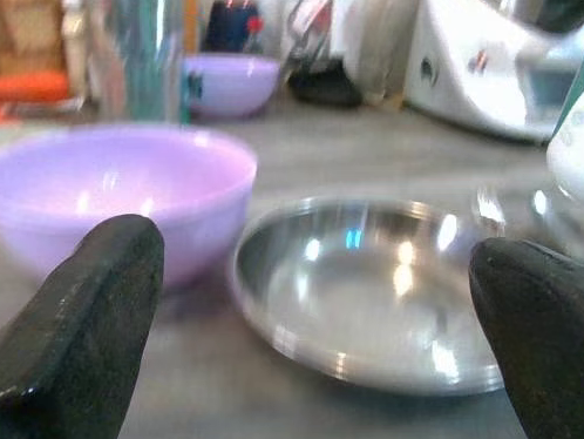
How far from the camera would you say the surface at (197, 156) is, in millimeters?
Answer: 306
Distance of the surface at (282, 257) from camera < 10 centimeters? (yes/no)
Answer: No
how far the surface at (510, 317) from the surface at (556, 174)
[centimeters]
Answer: 25.5
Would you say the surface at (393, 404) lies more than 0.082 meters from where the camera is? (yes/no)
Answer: Yes
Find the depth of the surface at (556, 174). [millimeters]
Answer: 304
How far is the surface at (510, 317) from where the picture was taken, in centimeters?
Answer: 8.8
